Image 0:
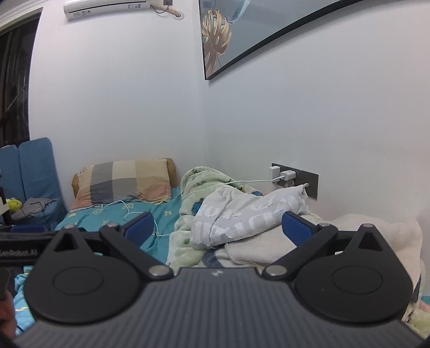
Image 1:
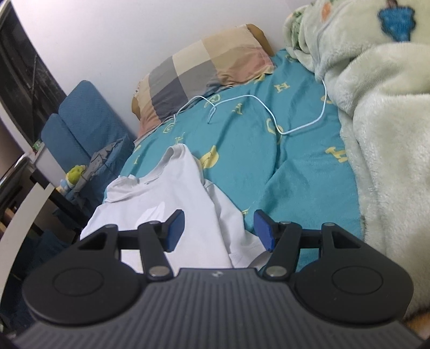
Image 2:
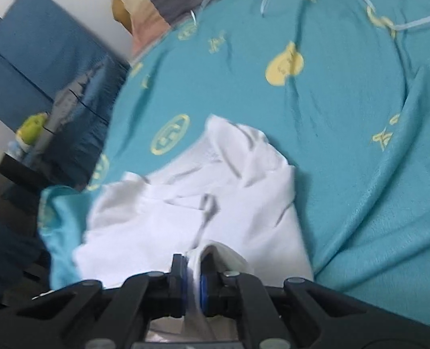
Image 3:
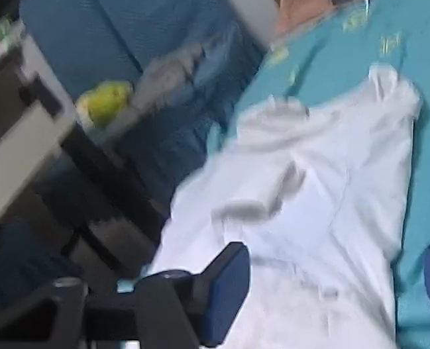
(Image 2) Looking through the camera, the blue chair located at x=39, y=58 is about 43.7 inches away.
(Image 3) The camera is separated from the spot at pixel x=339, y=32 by 35.1 inches.
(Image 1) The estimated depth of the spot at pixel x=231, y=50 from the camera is 31.3 inches.
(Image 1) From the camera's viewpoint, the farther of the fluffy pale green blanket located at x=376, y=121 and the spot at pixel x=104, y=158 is the spot at pixel x=104, y=158.
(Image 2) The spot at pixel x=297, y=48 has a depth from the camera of 15.1 inches.
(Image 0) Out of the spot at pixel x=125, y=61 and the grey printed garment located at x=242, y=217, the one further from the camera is the spot at pixel x=125, y=61.
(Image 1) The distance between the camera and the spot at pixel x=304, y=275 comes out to 2.0 inches.
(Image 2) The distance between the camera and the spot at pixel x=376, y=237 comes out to 7.6 inches.
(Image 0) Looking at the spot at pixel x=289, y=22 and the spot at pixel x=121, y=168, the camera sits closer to the spot at pixel x=289, y=22.
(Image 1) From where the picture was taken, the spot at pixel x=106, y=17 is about 32.7 inches away.
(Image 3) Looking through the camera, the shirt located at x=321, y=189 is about 19.8 inches away.
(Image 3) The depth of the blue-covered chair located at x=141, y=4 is 59.5 inches.
